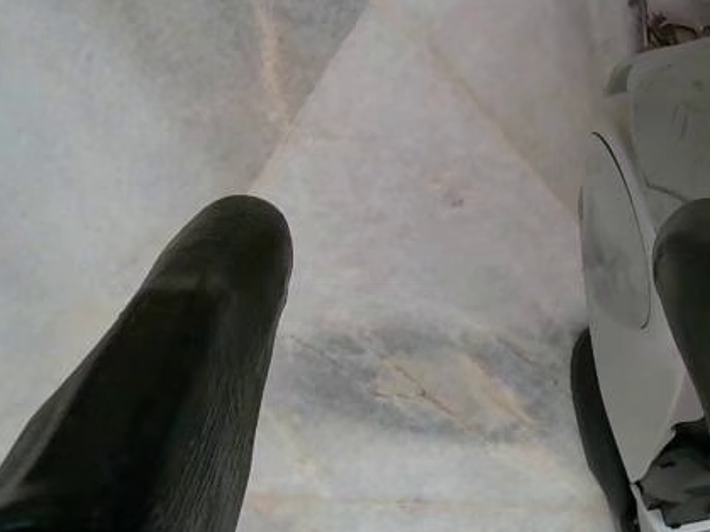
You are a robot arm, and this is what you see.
depth of the point at x=70, y=248
[a] 0.177m
[b] 0.561m
[c] 0.315m
[d] 0.099m
b
Looking at this photo, what's the depth of the point at x=148, y=173?
[a] 1.195m
[b] 2.626m
[c] 0.544m
c
The point at x=580, y=512 — depth?
[a] 0.492m
[b] 0.759m
a
Estimate depth: the point at x=266, y=99.
[a] 0.520m
[b] 0.736m
a
Is the point at x=285, y=427 at less than 0.4m from the camera?
[a] No
[b] Yes
a
What's the camera depth reading for the point at x=146, y=361?
[a] 0.112m
[b] 0.065m
[c] 0.192m
[d] 0.330m
b
Depth reading at the point at x=482, y=282?
[a] 0.303m
[b] 0.496m
[c] 0.813m
b
